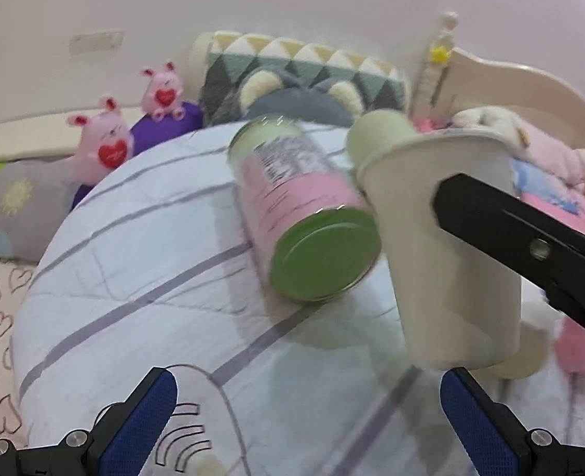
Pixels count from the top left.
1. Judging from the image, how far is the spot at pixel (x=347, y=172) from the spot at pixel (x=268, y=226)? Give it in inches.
7.6in
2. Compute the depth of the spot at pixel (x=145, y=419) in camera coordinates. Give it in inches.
3.1in
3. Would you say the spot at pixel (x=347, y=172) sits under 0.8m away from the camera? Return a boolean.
true
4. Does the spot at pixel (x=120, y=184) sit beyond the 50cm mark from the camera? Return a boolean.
false
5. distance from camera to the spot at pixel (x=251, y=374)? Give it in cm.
13.4cm
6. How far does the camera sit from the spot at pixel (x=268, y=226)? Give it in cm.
15.6cm
